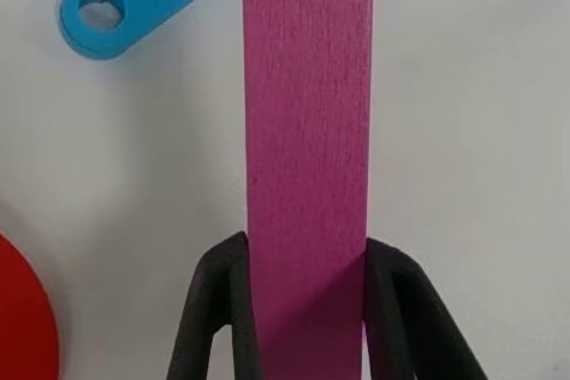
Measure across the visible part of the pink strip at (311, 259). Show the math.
Physical size ≈ 1.7 cm
Edges: (249, 258), (363, 260)
Size in the image = √((363 − 249)² + (260 − 258)²) = 114 px
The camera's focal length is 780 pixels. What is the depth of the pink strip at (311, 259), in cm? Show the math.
Depth = focal length × physical size / size in the image = 780 × 1.7 / 114 = 11.6 cm
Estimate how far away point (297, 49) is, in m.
0.109
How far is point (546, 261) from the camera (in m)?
0.197
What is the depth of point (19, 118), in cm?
17.2
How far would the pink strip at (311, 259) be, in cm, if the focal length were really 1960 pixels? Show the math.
Depth = focal length × physical size / size in the image = 1960 × 1.7 / 114 = 29.2 cm
